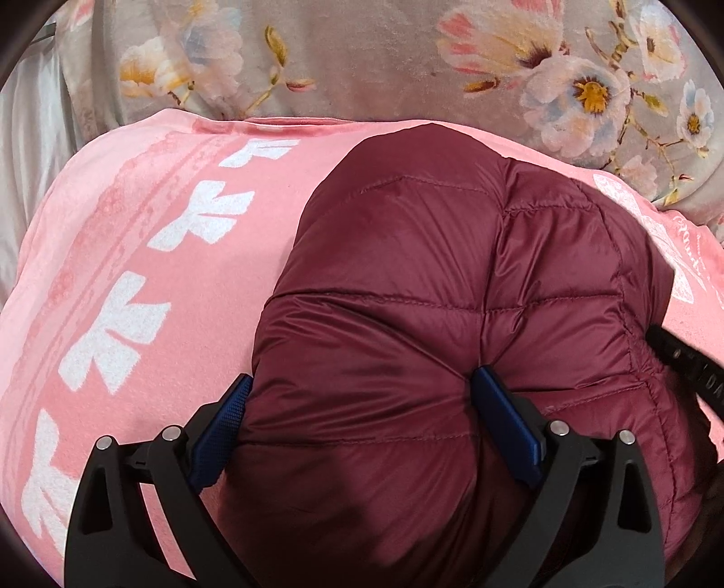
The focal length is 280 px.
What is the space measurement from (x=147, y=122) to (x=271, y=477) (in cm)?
55.5

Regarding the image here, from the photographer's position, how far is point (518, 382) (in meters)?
0.10

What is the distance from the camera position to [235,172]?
295 millimetres

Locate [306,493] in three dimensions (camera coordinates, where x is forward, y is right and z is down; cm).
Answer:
(7.1, -1.7, 6.2)

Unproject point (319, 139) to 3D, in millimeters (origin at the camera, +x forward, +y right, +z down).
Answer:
(343, -55, -217)

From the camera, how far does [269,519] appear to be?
0.07m

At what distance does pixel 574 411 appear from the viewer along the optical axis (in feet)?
0.28

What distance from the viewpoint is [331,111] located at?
0.36 m

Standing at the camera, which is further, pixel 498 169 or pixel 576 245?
pixel 498 169

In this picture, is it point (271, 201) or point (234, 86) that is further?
point (234, 86)

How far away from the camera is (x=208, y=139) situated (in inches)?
13.31

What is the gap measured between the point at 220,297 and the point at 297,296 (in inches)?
4.16

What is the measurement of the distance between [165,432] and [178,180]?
0.33 metres

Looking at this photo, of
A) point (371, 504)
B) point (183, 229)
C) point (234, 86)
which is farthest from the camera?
point (234, 86)

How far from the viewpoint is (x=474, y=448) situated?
88mm

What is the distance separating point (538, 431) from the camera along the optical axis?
67 millimetres

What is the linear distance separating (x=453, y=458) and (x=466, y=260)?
7.9 cm

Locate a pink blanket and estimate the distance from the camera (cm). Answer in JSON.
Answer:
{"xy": [149, 280], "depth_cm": 19.0}
